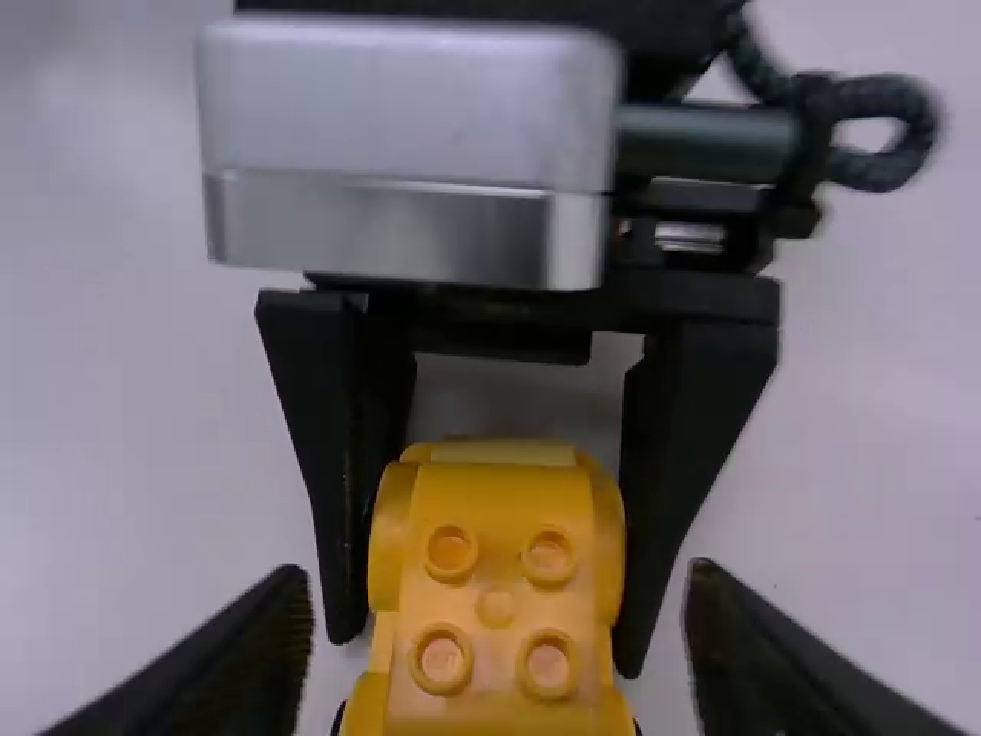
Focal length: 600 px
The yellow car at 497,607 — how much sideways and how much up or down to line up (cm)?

0.0 centimeters to the right / 0.1 centimeters down

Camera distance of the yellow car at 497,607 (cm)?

9.4 centimeters

